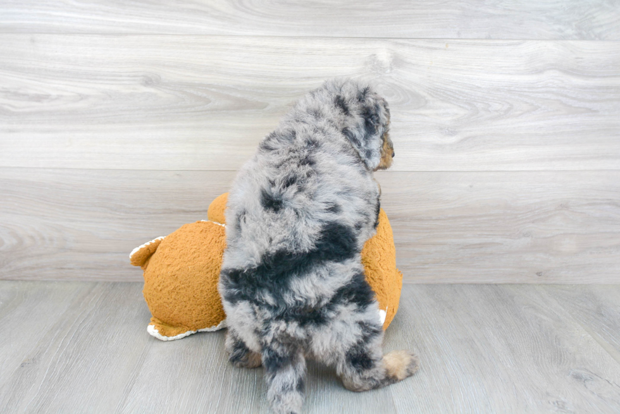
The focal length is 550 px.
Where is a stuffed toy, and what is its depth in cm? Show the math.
Location: (202, 265)
Edge pixels: (145, 280), (395, 265)
Size in the image = √((395 − 145)² + (280 − 265)²) = 250 px
Real size ≈ 33.0 cm
Depth = focal length × real size ÷ size in the image = 550 × 33.0 ÷ 250 = 72.6 cm
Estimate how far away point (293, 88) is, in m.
0.821
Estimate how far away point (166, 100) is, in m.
0.825
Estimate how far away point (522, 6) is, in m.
0.801
